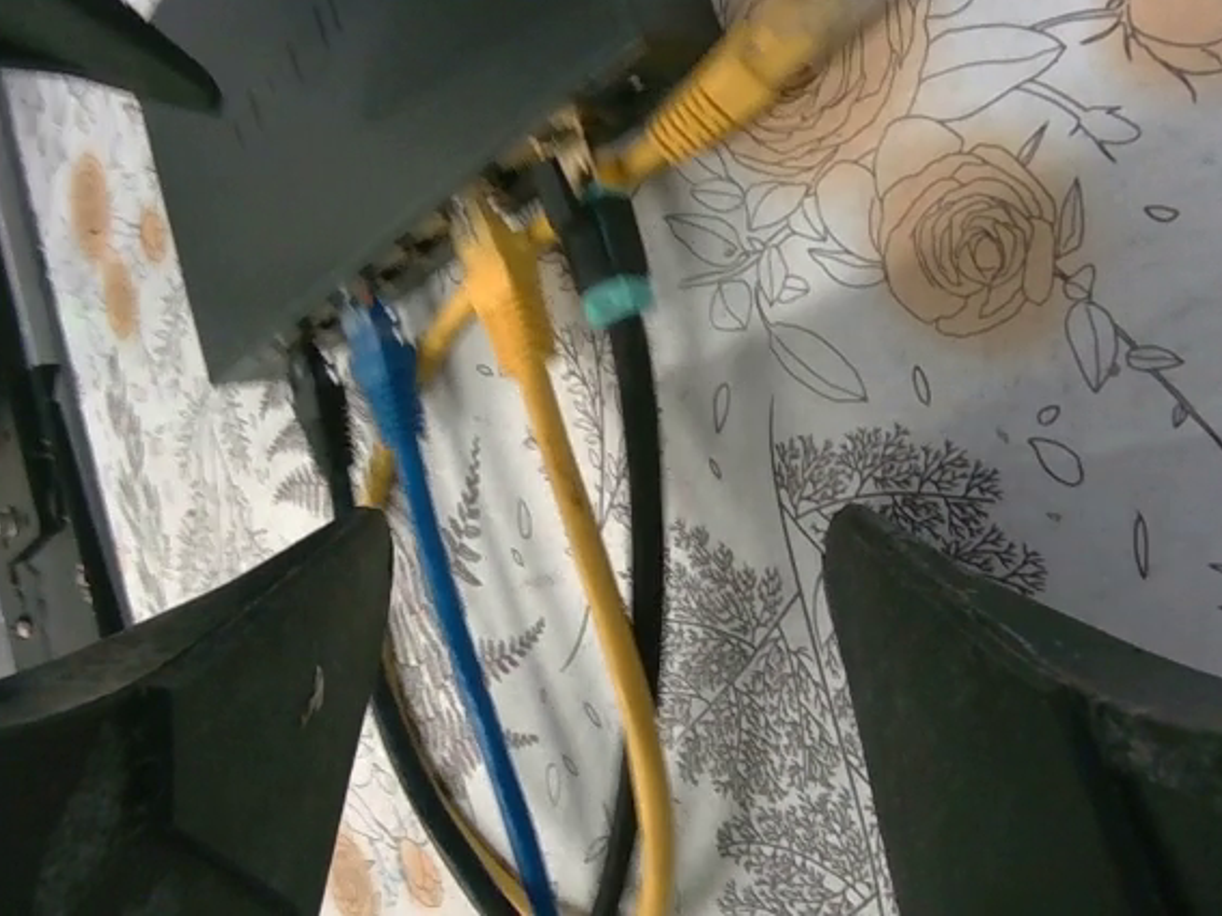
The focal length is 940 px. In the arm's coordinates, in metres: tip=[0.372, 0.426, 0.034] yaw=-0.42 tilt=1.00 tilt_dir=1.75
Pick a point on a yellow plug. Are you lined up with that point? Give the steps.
Yellow plug: at (817, 11)
Spot straight below the gripper: (711, 497)
Offset right in the picture ≈ 0.026 m
Offset up in the picture ≈ 0.079 m
Picture right, in the arm's axes = (cos(yaw), sin(yaw)) = (cos(-0.42), sin(-0.42)) = (0.913, -0.408)
Picture up, in the arm's axes = (-sin(yaw), cos(yaw)) = (0.408, 0.913)
Move = offset right × picture right + offset up × picture up = 0.026 × (0.913, -0.408) + 0.079 × (0.408, 0.913) = (0.056, 0.062) m
Goal = tip + move = (0.372, 0.426) + (0.056, 0.062) = (0.428, 0.488) m
Length of the move = √(0.056² + 0.062²) = 0.084 m
Lined up (within 0.02 m)? 0.084 ≥ 0.02, so no
